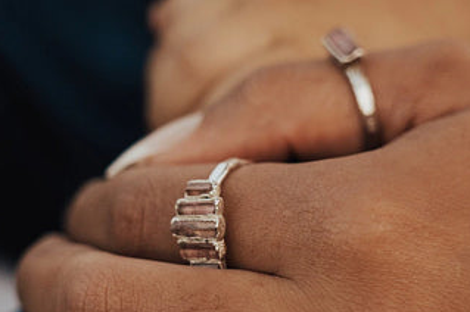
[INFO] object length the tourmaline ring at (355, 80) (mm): 22
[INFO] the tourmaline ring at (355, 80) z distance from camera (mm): 234
